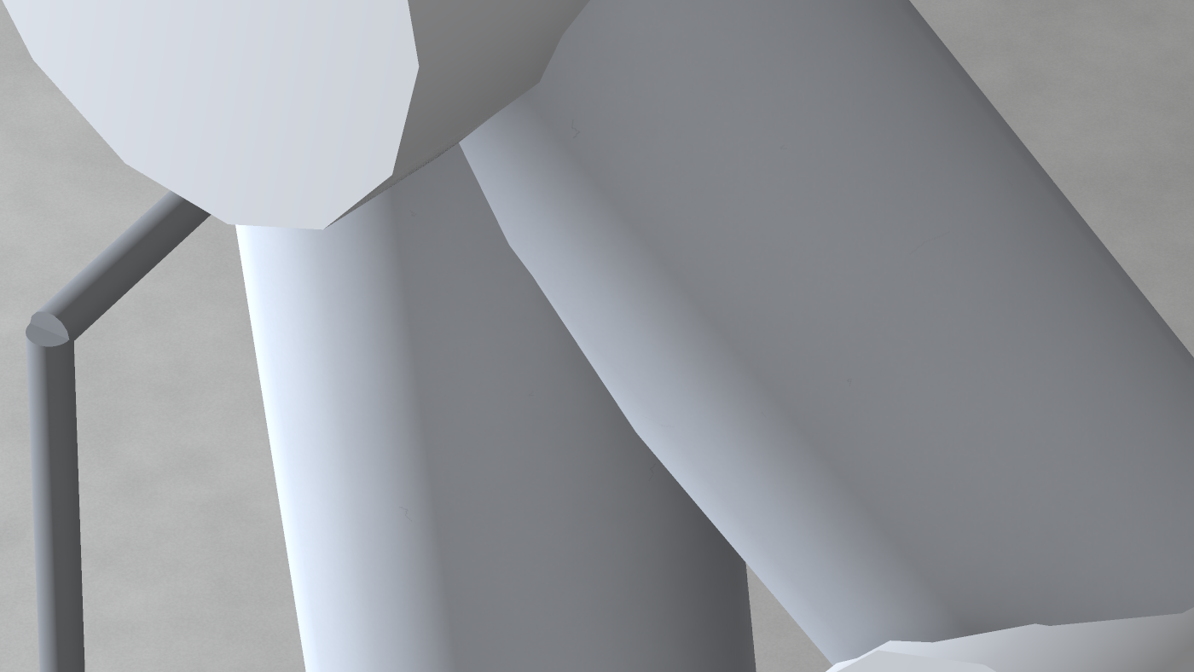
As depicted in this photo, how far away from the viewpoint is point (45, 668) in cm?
113.9

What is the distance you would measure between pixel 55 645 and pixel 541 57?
40.4 cm

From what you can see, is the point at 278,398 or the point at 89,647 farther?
the point at 89,647

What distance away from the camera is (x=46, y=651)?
113.5cm

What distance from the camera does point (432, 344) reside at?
80.3 centimetres

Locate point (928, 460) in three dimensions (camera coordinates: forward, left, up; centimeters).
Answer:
(79.1, -5.5, -2.1)

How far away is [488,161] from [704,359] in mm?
49

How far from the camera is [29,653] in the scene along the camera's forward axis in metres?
1.343

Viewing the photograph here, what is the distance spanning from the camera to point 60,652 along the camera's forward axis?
113.4 centimetres

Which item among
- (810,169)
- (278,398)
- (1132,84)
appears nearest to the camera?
(810,169)

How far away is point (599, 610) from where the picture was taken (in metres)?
0.837

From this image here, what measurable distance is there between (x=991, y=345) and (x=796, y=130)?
0.050 metres

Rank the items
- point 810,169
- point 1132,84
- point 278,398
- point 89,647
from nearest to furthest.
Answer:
point 810,169
point 278,398
point 89,647
point 1132,84

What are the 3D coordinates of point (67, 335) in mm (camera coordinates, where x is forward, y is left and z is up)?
(1076, 120, 0)

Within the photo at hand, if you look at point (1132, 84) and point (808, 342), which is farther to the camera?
point (1132, 84)

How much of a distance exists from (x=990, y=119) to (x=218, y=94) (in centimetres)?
13.3

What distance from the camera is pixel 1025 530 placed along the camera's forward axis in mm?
796

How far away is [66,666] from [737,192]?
40.4 cm

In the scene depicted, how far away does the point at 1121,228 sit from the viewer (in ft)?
4.981

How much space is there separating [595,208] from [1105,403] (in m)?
0.094

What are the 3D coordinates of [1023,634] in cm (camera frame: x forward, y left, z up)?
(79.9, -7.1, -5.0)

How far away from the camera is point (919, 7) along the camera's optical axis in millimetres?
1609
